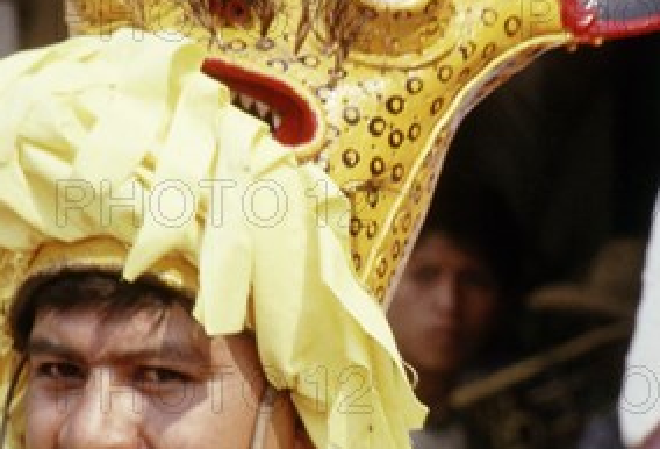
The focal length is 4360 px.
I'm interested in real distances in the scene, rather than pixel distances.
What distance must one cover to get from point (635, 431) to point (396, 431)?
189 cm

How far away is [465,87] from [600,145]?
4381 millimetres

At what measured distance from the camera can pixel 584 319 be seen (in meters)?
8.94

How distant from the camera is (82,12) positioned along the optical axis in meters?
5.08

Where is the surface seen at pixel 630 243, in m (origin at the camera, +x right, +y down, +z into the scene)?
(0.63, 0.04, 9.12)

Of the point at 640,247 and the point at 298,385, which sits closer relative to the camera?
the point at 298,385

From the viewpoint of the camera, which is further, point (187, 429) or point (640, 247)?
point (640, 247)

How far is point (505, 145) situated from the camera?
360 inches

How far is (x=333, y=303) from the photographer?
4523 mm

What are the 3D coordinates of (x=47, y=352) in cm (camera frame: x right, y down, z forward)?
(-30, 14, 468)

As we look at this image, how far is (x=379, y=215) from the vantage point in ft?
15.8

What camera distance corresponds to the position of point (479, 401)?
27.7 ft

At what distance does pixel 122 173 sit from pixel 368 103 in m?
0.46

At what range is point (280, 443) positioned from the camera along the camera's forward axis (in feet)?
15.4

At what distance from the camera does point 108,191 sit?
4.43 m

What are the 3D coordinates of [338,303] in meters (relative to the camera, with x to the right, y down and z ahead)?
(0.01, 0.08, 4.52)

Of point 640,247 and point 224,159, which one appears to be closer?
point 224,159

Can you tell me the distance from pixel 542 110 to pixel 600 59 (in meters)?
0.17

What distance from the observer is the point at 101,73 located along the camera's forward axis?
4.59 m

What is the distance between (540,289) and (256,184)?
4501 millimetres

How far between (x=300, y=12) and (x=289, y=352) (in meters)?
0.52
